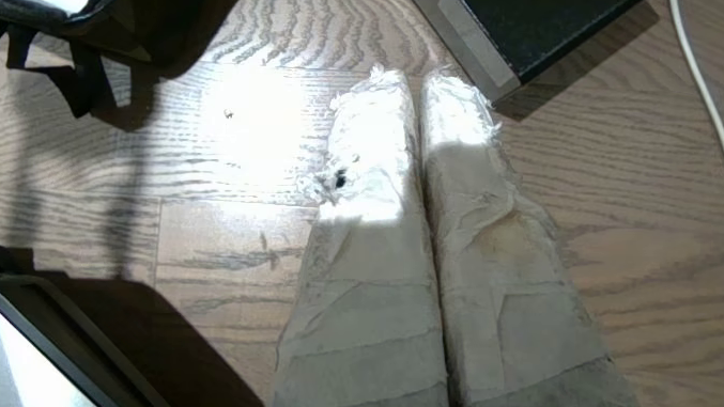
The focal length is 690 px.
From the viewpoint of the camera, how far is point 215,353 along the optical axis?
656 mm

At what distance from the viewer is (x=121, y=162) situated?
651mm

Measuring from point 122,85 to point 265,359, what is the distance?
0.956ft

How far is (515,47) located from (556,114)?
0.581 ft

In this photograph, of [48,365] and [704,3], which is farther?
[704,3]

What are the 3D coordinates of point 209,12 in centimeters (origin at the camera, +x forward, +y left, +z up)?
(64.7, 14.7, 18.4)

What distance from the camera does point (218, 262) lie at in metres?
0.656

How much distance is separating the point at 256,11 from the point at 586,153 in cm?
34.6

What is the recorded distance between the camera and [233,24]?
64.9cm

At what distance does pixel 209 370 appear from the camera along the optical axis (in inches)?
25.80

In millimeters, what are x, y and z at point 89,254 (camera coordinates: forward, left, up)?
(651, 256, -47)

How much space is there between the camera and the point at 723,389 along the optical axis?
0.694 meters

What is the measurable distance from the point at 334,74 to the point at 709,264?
1.344 ft

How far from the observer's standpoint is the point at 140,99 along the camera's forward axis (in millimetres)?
650

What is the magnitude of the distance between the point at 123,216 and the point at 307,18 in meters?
0.257

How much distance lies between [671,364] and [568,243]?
158mm

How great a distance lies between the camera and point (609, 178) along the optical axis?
2.188 feet

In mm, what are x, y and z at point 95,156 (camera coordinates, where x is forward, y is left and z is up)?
(650, 253, 45)

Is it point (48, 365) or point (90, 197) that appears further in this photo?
point (90, 197)

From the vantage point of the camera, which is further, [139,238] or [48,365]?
[139,238]

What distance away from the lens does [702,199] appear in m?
0.673
